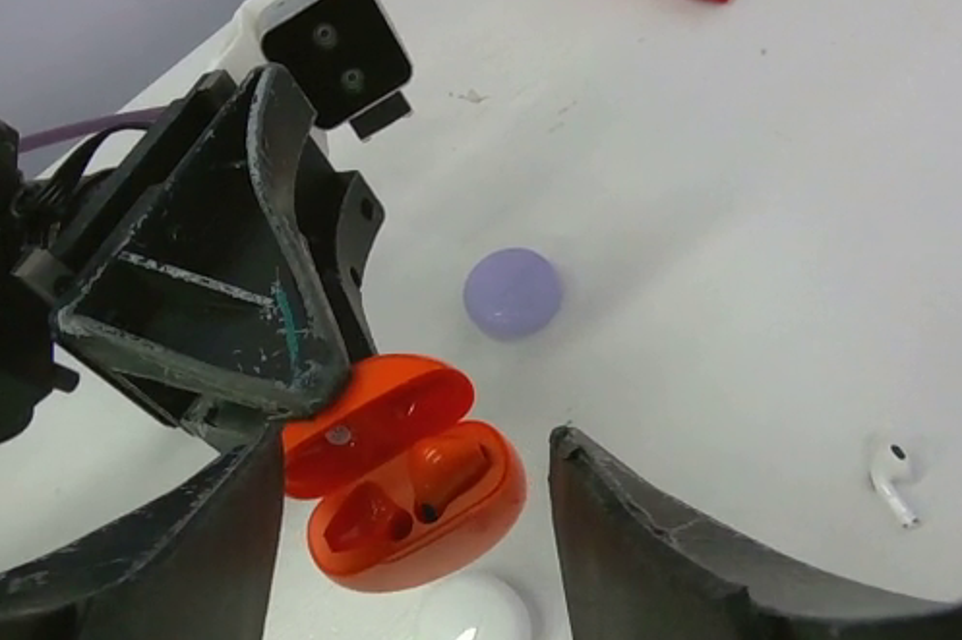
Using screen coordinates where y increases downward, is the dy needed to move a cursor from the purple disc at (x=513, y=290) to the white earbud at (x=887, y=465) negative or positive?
Positive.

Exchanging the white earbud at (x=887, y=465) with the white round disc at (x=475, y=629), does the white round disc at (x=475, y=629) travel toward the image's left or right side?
Right.

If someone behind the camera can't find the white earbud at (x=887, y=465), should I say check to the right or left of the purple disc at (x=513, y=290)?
Right.

